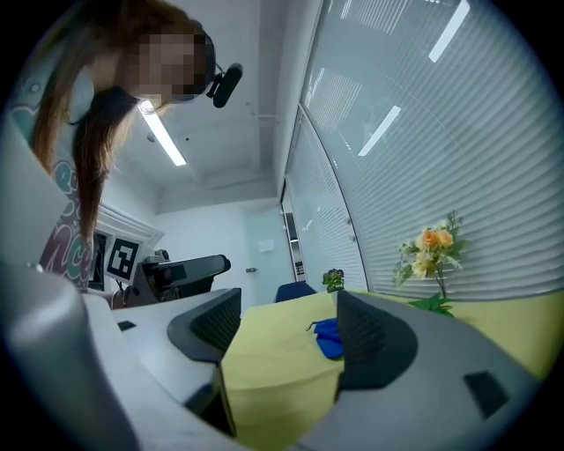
I want the one farther from the camera, pixel (249, 233) or pixel (351, 126). Pixel (249, 233).
what's the real distance pixel (285, 206) to pixel (235, 224) 1.13 metres.
Tell me the distance from the camera to pixel (345, 253). 0.75 metres.
Pixel (351, 126) to pixel (249, 233), how far? 2.43 metres.
